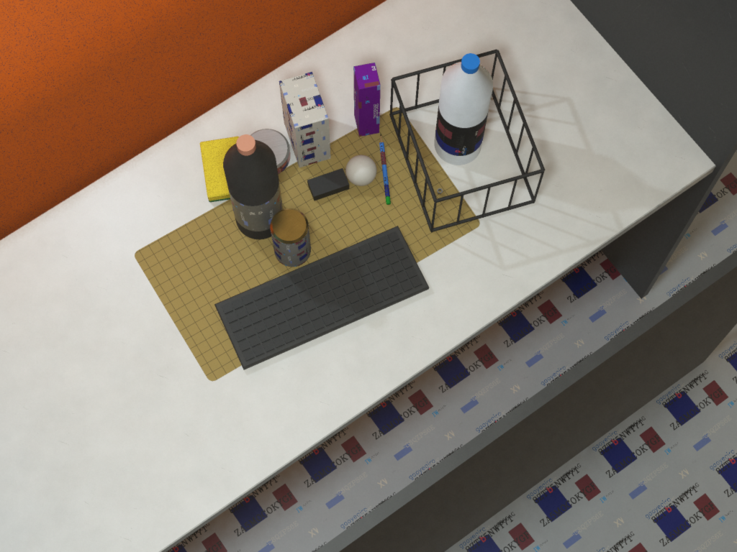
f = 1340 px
[request] Estimate the distance between the camera and the box at (305, 119). Report lengths in feet.
[reply] 8 ft
[request] Length of the straight line joining the box at (305, 119) and the bottle at (463, 111)? Report lengths in feet.
[reply] 1 ft
[request] How far is the spot at (338, 259) from the spot at (265, 163)? Report lengths in feet.
[reply] 1 ft
[request] What is the depth value of the spot at (129, 443)? Report lengths in feet.
[reply] 7 ft
[request] How far is the spot at (129, 443) away from the spot at (530, 68)? Report lengths in feet.
[reply] 3 ft
[request] If I'm looking through this camera, how far away is the bottle at (463, 111)? Report lengths in feet.
[reply] 7 ft
[request] i need the depth for the spot at (461, 220)
Report lengths in feet.
[reply] 8 ft
